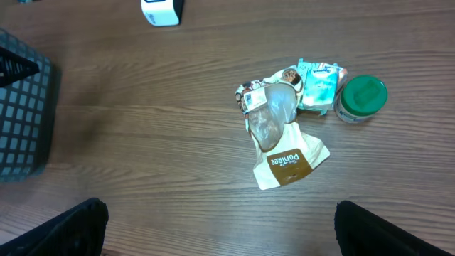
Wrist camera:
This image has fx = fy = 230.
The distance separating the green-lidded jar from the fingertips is 36 cm.
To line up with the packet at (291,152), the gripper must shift right.
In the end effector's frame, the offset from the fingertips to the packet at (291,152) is 11 cm to the right, 14 cm down and 28 cm forward.
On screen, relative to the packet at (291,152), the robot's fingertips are lower.
